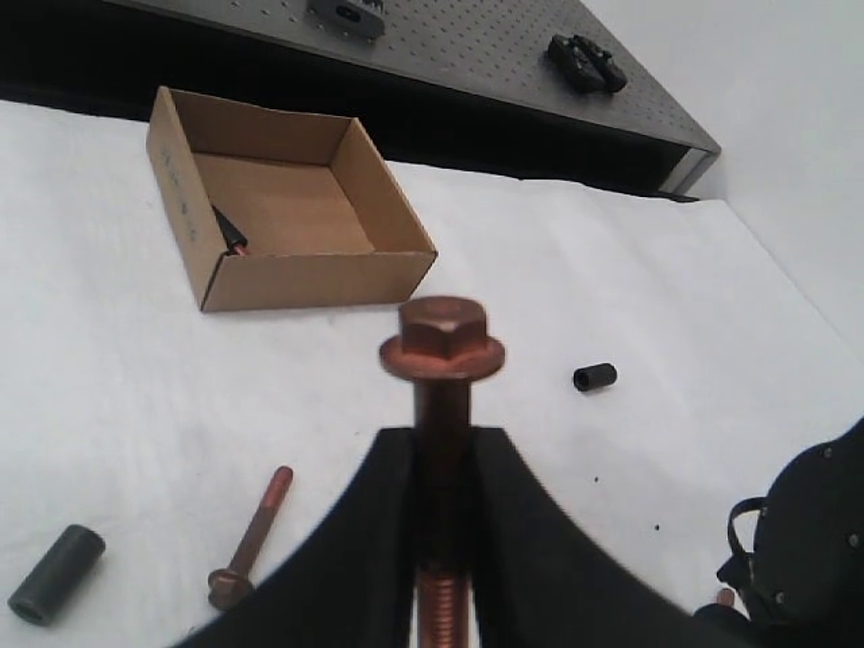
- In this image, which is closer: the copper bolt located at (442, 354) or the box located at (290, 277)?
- The copper bolt
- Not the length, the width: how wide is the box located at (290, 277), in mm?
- Roughly 158 mm
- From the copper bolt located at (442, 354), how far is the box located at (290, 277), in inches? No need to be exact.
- Roughly 12 in
